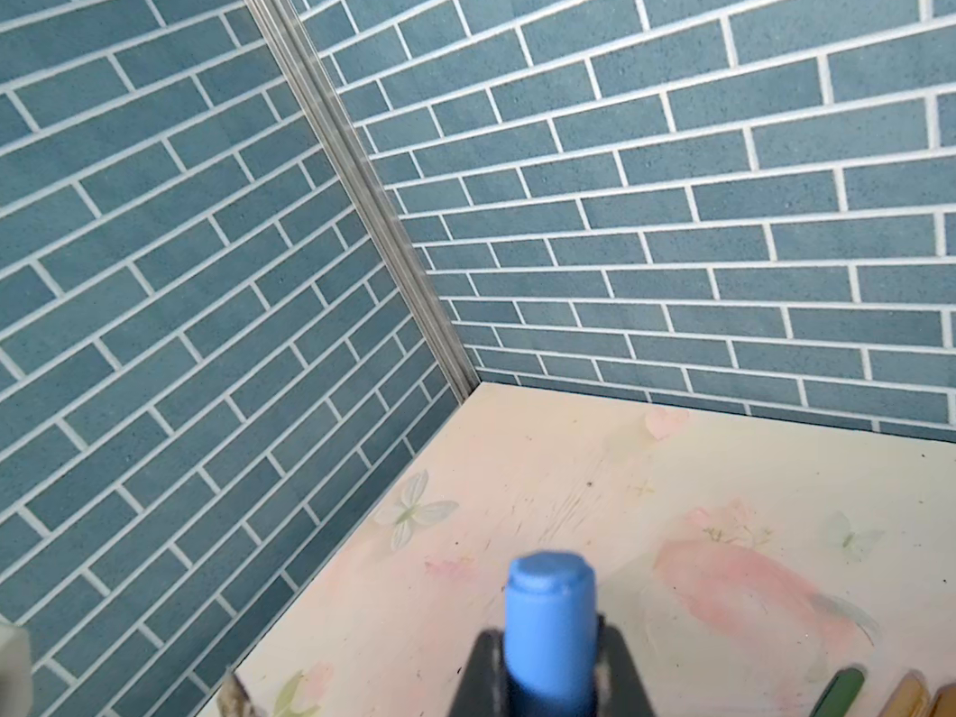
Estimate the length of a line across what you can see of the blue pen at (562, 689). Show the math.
Physical size: about 1.1 cm
Endpoints: (509, 688), (593, 691)
Size in the image = sqrt((593 - 509)^2 + (691 - 688)^2) = 84 px
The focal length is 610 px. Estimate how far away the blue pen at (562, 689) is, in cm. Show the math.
Distance from the camera = focal length * physical size / size in the image = 610 * 1.1 / 84 = 8.0 cm
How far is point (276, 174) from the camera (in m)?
0.725
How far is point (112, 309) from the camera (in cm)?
60.0
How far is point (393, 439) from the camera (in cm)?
86.4
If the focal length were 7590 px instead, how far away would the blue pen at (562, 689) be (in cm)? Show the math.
Distance from the camera = focal length * physical size / size in the image = 7590 * 1.1 / 84 = 99.4 cm
